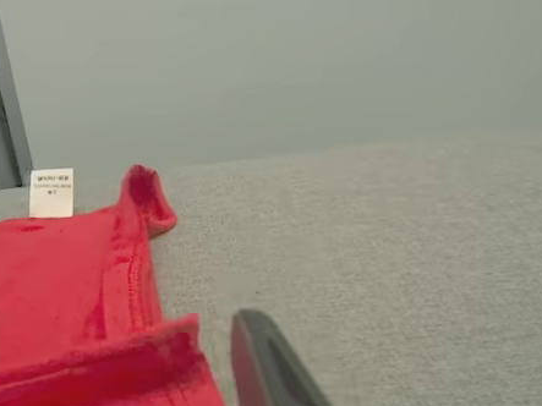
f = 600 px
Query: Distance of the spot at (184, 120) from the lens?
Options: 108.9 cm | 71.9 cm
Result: 71.9 cm
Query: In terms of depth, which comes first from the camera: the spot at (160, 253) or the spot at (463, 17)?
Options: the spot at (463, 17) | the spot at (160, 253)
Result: the spot at (160, 253)
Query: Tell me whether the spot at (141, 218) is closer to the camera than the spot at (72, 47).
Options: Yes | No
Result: Yes
